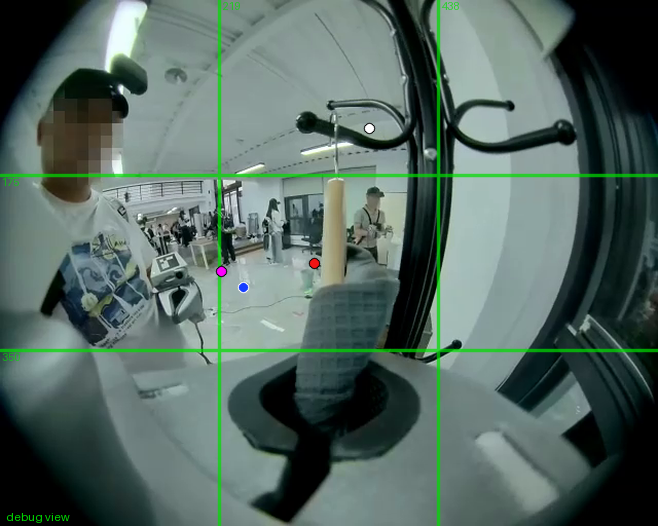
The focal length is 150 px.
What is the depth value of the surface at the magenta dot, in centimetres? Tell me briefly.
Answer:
Roughly 338 centimetres from the viewpoint.
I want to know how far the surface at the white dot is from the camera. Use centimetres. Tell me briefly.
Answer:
It's roughly 234 centimetres from the lens.
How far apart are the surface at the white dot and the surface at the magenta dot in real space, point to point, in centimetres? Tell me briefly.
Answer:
Best guess: 451 centimetres.
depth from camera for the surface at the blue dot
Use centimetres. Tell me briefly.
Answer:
I'd estimate 271 centimetres.
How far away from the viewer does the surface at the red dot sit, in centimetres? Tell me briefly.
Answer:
It's about 384 centimetres away.
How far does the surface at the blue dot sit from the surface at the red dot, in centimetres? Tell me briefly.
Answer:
Somewhere around 174 centimetres.
